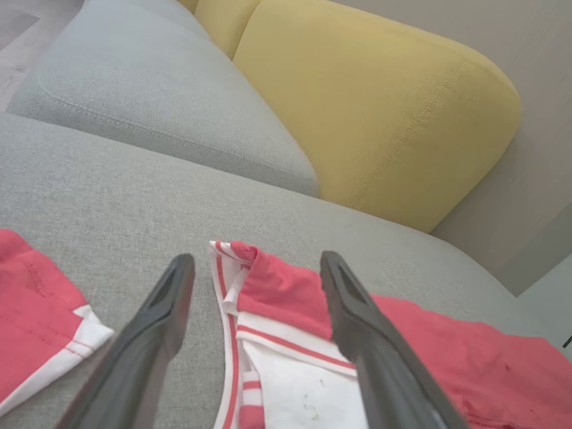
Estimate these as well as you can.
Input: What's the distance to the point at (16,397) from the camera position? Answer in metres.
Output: 0.107 metres.
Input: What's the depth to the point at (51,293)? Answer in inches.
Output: 5.9 inches.
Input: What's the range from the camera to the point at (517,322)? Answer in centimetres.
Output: 47.0 centimetres.
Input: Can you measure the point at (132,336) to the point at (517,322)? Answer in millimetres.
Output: 558 millimetres.
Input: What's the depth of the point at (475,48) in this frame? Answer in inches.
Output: 35.0 inches.
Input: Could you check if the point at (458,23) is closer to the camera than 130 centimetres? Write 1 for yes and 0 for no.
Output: 1
